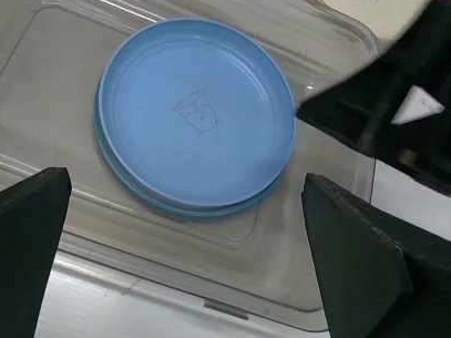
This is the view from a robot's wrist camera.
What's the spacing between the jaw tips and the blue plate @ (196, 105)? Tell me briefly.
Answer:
roughly 11.6 inches
